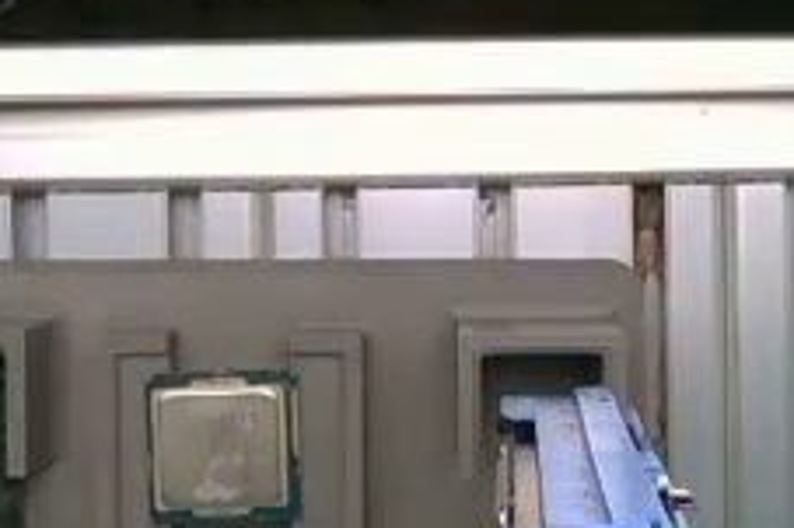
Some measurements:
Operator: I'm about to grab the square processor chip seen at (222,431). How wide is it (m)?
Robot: 0.035 metres.
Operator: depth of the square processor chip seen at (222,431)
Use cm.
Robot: 33.6 centimetres.
